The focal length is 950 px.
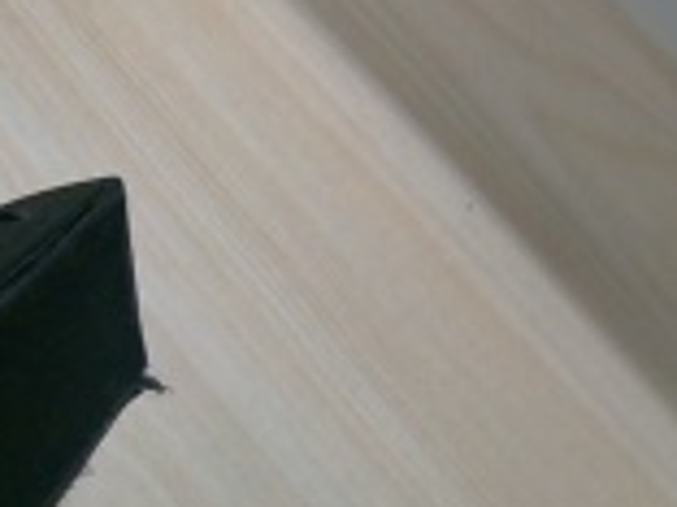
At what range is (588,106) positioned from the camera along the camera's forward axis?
29.9 cm

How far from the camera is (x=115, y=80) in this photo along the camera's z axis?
326 mm

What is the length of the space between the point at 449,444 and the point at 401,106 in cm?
10.8

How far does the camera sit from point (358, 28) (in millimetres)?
316

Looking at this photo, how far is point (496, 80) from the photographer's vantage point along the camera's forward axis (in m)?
0.306

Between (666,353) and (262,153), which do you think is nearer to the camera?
(666,353)

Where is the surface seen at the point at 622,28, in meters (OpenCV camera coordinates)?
(0.096, -0.076, 0.302)

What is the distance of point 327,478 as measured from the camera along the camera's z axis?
0.292 m

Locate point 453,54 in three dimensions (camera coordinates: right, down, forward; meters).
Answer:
(0.039, -0.067, 0.310)

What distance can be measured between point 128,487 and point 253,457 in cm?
3.7

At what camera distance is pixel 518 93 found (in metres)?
0.304

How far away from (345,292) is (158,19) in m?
0.114

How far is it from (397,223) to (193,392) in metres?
0.080

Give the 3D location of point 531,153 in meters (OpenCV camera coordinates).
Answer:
(0.063, -0.032, 0.300)

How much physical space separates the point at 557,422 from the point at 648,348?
3.6 cm

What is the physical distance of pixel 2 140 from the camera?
32.7 centimetres

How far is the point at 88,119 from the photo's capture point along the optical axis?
1.065 ft

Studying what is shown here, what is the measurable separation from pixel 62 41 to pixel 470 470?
19.4 centimetres

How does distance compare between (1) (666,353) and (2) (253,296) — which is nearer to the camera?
(1) (666,353)

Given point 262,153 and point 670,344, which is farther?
point 262,153

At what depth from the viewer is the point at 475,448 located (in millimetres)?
287
